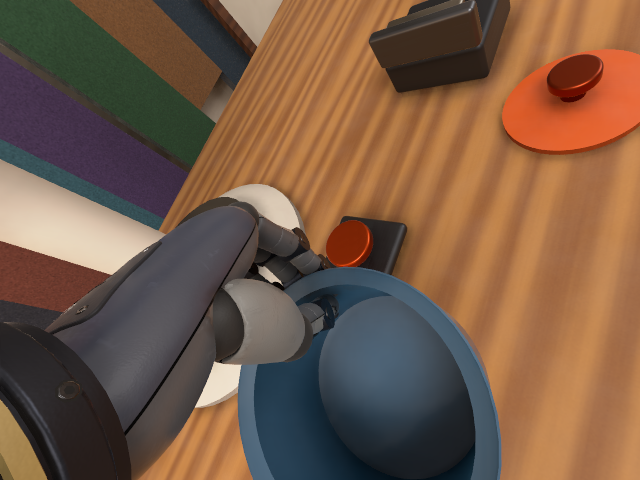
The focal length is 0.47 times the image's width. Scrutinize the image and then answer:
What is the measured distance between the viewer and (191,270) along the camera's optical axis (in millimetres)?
92

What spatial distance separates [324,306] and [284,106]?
0.701m

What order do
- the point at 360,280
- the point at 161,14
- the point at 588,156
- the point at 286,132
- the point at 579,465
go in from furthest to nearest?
1. the point at 161,14
2. the point at 286,132
3. the point at 588,156
4. the point at 579,465
5. the point at 360,280

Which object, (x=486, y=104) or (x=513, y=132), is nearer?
(x=513, y=132)

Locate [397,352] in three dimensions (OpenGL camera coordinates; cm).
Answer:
(5.4, -7.9, -21.8)

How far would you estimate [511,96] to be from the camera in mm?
411

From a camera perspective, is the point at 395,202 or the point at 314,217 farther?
the point at 314,217

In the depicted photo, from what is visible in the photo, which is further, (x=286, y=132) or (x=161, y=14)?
(x=161, y=14)

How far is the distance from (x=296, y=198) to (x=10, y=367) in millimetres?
548

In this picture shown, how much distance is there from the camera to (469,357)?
0.129m

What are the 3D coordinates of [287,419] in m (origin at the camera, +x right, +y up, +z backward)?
(-0.021, -0.116, -0.200)

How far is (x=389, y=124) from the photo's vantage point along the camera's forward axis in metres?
0.531

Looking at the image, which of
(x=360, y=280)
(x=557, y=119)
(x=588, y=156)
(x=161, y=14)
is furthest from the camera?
(x=161, y=14)

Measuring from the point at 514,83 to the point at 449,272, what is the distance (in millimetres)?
283

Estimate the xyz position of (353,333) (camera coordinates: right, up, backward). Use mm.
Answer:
(26, -72, -238)

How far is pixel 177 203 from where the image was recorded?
2.887 ft

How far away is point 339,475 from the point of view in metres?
0.192

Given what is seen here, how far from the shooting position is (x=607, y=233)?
11.87 inches

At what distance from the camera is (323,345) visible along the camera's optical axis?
0.246 meters

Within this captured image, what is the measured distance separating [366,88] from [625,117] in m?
0.400

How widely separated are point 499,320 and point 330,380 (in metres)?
0.199

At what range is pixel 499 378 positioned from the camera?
0.994 feet

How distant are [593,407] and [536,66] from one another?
410 mm
